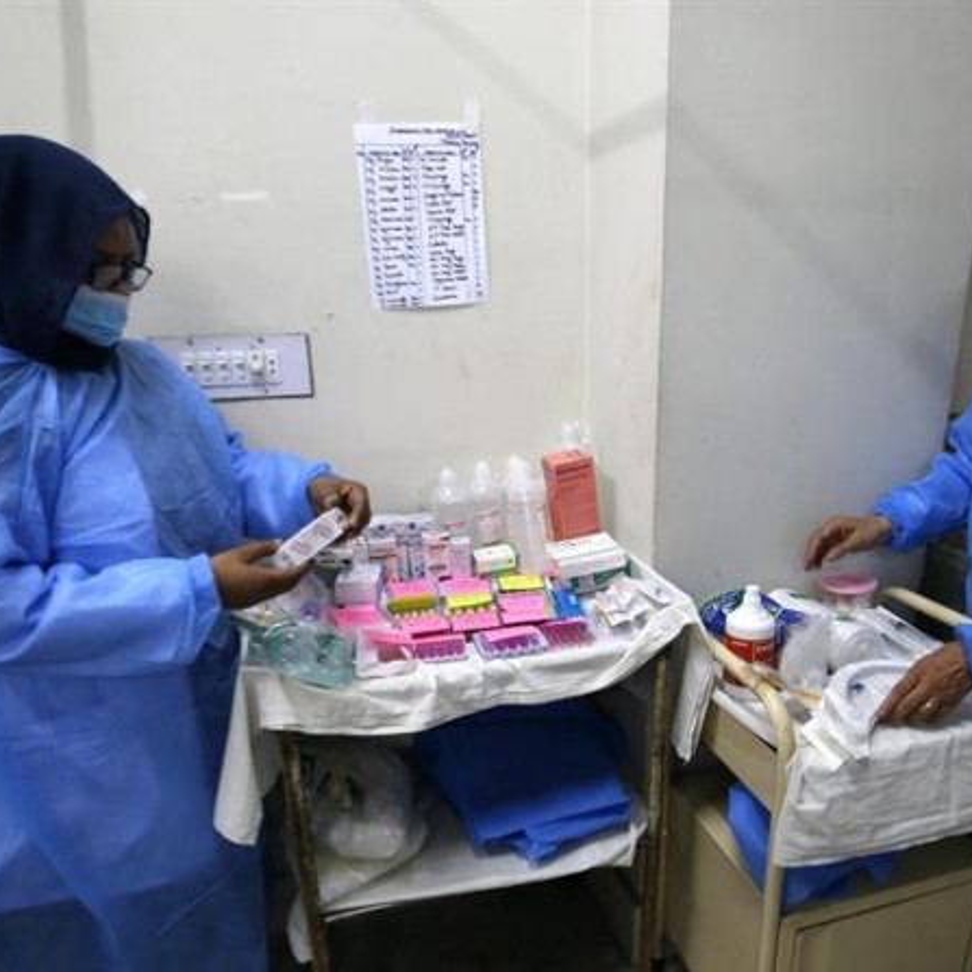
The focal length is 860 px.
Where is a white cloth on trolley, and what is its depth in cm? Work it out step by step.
Location: (422, 701)
Edges: (222, 762), (696, 622)
Span in the image = √((696 − 222)² + (762 − 622)²) = 494 px
Real span ≈ 60.8 cm
Distance from the camera = focal length × real span ÷ span in the image = 860 × 60.8 ÷ 494 = 105.8 cm
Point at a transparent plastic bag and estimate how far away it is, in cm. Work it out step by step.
Location: (359, 799)
Edges: (325, 742), (392, 855)
Span in the image = √((392 − 325)² + (855 − 742)²) = 131 px
Real span ≈ 19.0 cm
Distance from the camera = focal length × real span ÷ span in the image = 860 × 19.0 ÷ 131 = 124.7 cm
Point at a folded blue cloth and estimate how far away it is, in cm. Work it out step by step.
Location: (529, 775)
Edges: (418, 764), (620, 783)
Span in the image = √((620 − 418)² + (783 − 764)²) = 203 px
Real span ≈ 31.1 cm
Distance from the camera = focal length × real span ÷ span in the image = 860 × 31.1 ÷ 203 = 131.8 cm
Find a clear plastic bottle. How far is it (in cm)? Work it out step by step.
Location: (527, 516)
Edges: (516, 457), (538, 572)
Span in the image = √((538 − 516)² + (572 − 457)²) = 117 px
Real span ≈ 19.4 cm
Distance from the camera = focal length × real span ÷ span in the image = 860 × 19.4 ÷ 117 = 142.6 cm
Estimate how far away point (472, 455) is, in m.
1.53
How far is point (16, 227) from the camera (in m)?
0.93
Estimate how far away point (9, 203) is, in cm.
92.6
